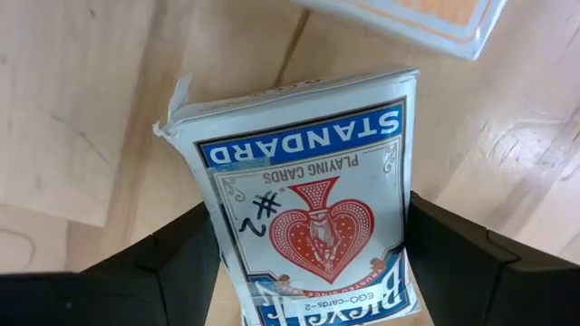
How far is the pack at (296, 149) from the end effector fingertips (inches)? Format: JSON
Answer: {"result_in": 1.5}
